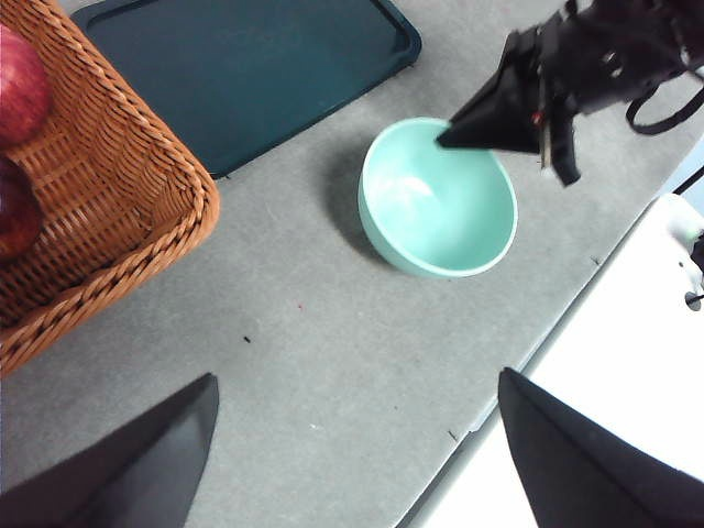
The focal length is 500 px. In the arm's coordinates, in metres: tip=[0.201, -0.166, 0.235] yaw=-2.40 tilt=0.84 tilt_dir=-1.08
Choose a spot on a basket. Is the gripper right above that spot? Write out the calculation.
Basket: at (99, 220)
Spot straight below the gripper: (271, 458)
Gap right in the picture: about -0.121 m
Gap up in the picture: about 0.138 m
Picture right, in the arm's axes = (cos(yaw), sin(yaw)) = (cos(-2.40), sin(-2.40)) = (-0.737, -0.675)
Picture up, in the arm's axes = (-sin(yaw), cos(yaw)) = (0.675, -0.737)
Move = gap right * picture right + gap up * picture up = -0.121 * (-0.737, -0.675) + 0.138 * (0.675, -0.737) = (0.182, -0.020) m
Goal = tip + move = (0.201, -0.166) + (0.182, -0.020) = (0.383, -0.186) m
Distance to move = sqrt(0.182^2 + (-0.020)^2) = 0.183 m
Lined up (within 0.02 m)? 0.183 >= 0.02, so no
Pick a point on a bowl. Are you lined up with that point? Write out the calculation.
Bowl: at (440, 209)
Spot straight below the gripper: (271, 458)
Gap right in the picture: about 0.125 m
Gap up in the picture: about 0.195 m
Picture right, in the arm's axes = (cos(yaw), sin(yaw)) = (cos(-2.40), sin(-2.40)) = (-0.737, -0.675)
Picture up, in the arm's axes = (-sin(yaw), cos(yaw)) = (0.675, -0.737)
Move = gap right * picture right + gap up * picture up = 0.125 * (-0.737, -0.675) + 0.195 * (0.675, -0.737) = (0.040, -0.228) m
Goal = tip + move = (0.201, -0.166) + (0.040, -0.228) = (0.241, -0.394) m
Distance to move = sqrt(0.040^2 + (-0.228)^2) = 0.231 m
Lined up (within 0.02 m)? 0.231 >= 0.02, so no
